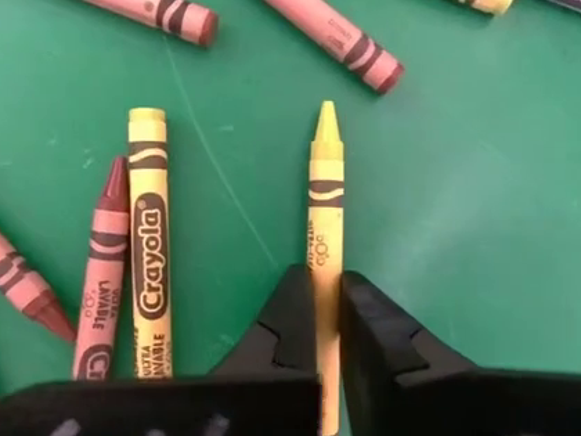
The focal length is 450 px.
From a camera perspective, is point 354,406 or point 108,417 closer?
point 108,417

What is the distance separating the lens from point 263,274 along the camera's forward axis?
0.11 m

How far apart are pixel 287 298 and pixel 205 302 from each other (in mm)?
33

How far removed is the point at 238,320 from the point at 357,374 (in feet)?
0.13

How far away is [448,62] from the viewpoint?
0.384ft

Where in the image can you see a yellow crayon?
(325, 201)

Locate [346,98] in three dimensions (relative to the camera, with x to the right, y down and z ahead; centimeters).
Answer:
(1.4, -3.0, 11.5)

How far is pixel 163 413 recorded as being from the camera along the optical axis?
0.120 feet

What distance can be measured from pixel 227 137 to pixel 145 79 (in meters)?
0.03

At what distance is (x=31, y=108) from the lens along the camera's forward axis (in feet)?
0.35

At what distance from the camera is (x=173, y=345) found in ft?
0.37

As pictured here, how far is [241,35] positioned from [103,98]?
38 mm

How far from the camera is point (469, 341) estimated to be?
0.390 feet

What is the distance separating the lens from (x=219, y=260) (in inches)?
4.44

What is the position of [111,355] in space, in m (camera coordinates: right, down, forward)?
(-0.042, 0.032, 0.106)

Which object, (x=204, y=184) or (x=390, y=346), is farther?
(x=204, y=184)

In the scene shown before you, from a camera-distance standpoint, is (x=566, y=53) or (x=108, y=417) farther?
(x=566, y=53)

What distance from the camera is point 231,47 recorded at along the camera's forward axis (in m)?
0.11
